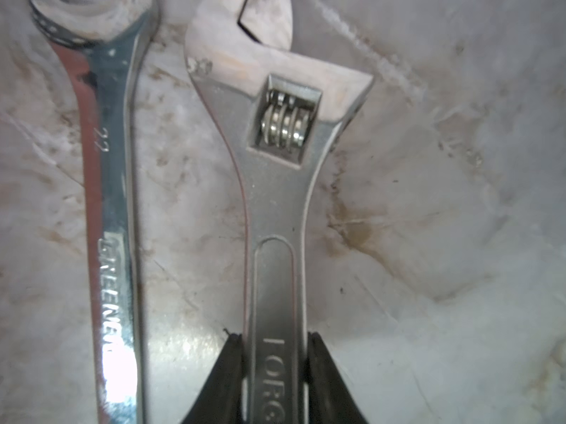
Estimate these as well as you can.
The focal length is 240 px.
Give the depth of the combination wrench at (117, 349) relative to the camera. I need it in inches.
I'd estimate 4.0 in.

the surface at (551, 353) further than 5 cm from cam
Yes

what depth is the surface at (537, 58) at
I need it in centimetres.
Maybe 11.0 cm.

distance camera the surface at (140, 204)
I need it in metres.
Estimated at 0.098 m.

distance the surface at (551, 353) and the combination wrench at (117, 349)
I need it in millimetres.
That's roughly 212 mm.

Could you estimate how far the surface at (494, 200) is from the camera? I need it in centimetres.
Close to 11.5 cm.

